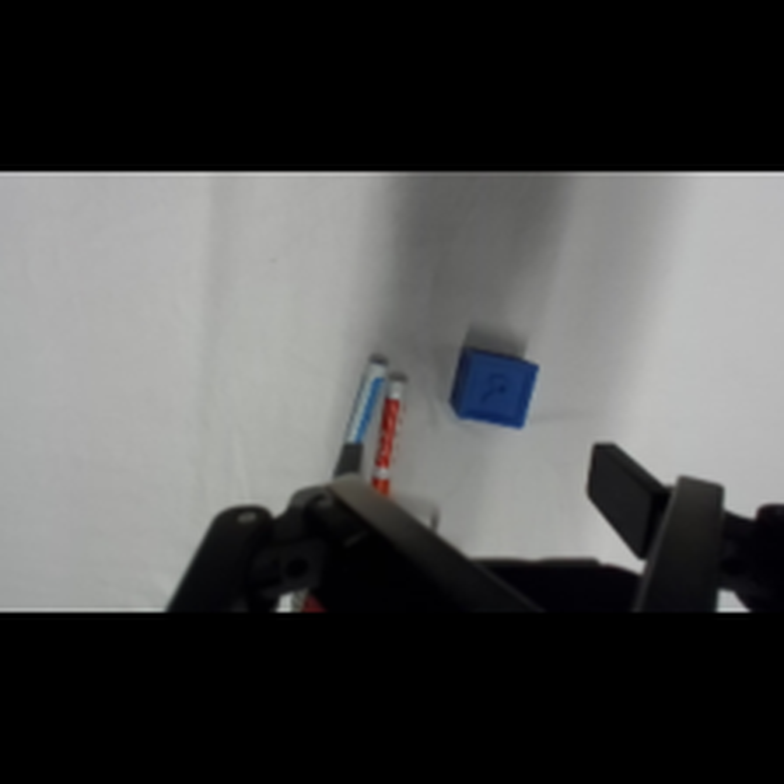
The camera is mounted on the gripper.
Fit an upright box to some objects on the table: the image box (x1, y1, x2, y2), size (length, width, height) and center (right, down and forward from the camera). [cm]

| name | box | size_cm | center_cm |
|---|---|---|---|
| blue marker | [346, 360, 388, 444] | [7.7, 2.2, 1.6] | [-2.3, 1.0, 38.5] |

